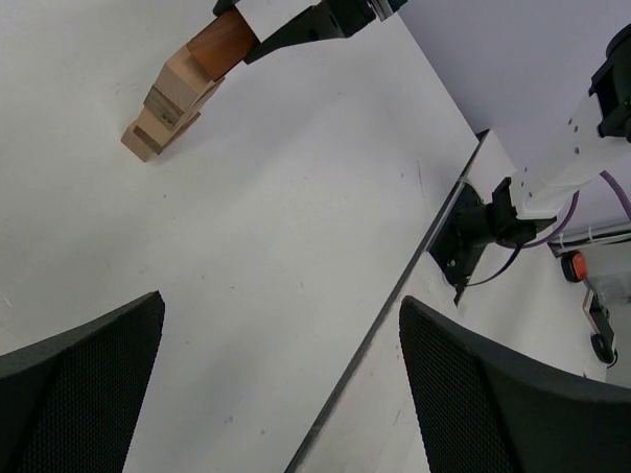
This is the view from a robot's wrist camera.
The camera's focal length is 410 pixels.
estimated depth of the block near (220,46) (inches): 10.6
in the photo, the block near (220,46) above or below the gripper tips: above
